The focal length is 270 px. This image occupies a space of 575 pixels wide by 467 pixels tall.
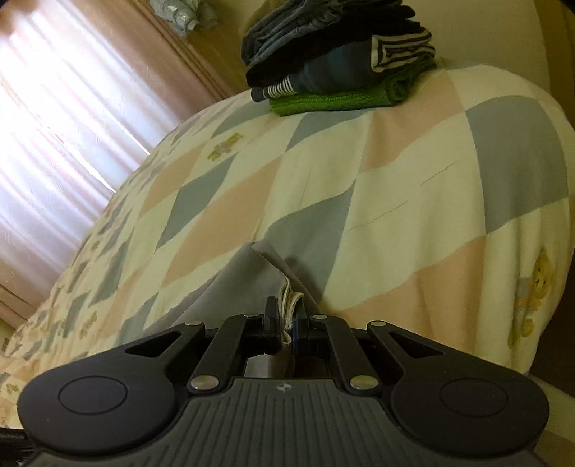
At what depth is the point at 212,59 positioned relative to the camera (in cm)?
159.8

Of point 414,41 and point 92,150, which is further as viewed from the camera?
point 92,150

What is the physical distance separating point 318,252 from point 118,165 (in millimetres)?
1856

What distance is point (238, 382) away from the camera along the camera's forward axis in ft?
0.187

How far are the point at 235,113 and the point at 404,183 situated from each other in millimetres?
504

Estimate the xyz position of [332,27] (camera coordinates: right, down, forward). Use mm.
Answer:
(60, -280, 259)

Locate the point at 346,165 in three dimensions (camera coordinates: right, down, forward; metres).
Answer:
(0.063, -0.081, 0.265)

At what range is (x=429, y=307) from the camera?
13.9cm

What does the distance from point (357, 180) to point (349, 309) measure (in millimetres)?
129

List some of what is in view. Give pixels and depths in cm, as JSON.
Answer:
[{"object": "quilt", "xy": [395, 187], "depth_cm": 20.7}, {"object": "grey garment", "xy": [248, 284], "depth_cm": 16.3}]

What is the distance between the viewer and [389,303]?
0.509 feet

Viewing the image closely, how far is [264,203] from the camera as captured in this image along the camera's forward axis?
303mm

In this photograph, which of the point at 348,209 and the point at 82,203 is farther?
the point at 82,203

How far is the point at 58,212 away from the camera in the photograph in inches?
52.89

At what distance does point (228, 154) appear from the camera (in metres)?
0.470

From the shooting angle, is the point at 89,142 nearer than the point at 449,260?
No

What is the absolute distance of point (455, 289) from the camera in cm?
13.5

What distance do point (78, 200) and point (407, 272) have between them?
1.989 metres
